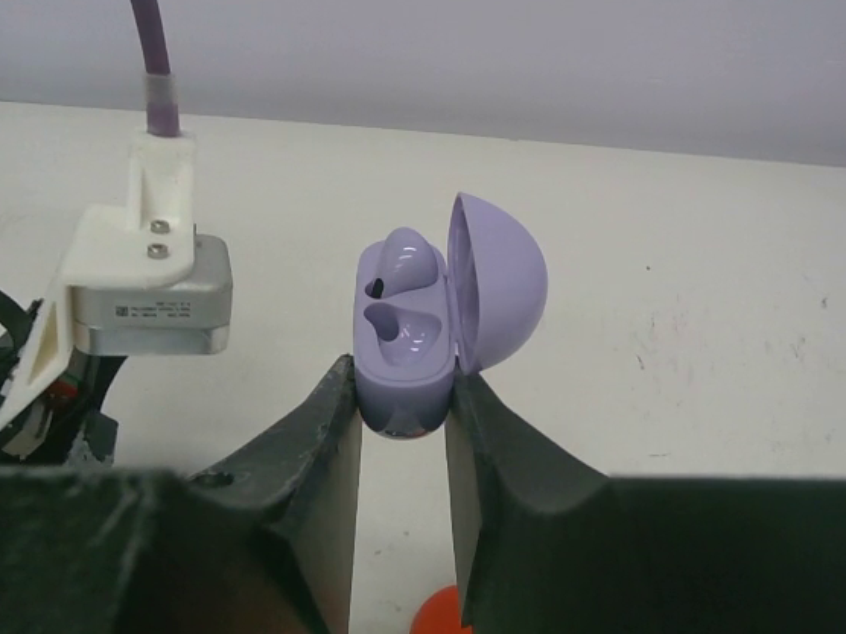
Along the camera's viewing axis, the earbud at column 407, row 266 is 13 cm out.
